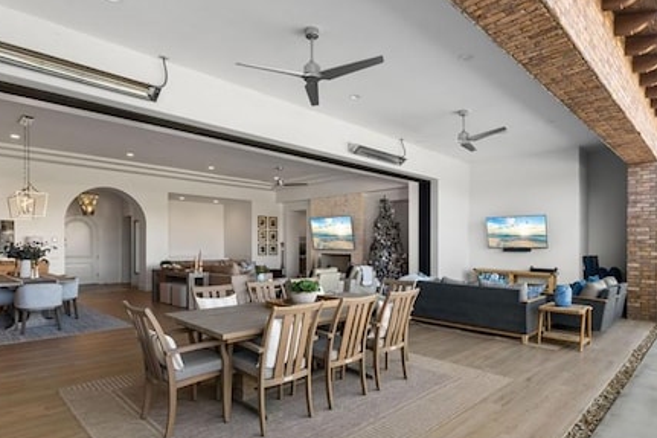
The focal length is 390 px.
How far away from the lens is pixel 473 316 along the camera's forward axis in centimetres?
544

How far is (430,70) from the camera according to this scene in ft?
14.8

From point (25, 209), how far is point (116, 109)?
3.24 m

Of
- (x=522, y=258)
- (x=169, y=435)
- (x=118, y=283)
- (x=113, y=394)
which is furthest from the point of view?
(x=118, y=283)

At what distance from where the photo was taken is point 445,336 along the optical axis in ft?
17.5

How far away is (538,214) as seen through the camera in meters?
8.41

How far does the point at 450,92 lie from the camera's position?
5.13 metres

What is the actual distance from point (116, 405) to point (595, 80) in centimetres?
484

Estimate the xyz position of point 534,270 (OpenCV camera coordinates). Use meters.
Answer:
(4.39, 1.15, 8.37)

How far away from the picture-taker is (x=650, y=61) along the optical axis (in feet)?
14.2

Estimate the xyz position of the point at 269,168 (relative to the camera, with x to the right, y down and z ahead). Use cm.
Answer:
(-144, -116, 937)

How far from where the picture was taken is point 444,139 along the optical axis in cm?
743

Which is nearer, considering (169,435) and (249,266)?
(169,435)

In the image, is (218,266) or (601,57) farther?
(218,266)

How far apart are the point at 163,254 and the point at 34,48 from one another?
23.2 ft

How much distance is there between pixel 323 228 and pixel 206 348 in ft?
27.1

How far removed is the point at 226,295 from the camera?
161 inches

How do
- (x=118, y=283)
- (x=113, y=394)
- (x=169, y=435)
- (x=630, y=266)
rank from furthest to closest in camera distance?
(x=118, y=283), (x=630, y=266), (x=113, y=394), (x=169, y=435)

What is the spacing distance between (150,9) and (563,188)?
8.04 meters

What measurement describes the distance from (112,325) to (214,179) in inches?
221

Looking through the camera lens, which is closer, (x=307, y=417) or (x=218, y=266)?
(x=307, y=417)

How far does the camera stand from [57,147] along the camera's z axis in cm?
734

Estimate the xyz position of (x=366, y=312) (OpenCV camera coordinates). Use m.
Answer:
(0.31, 0.78, 3.18)
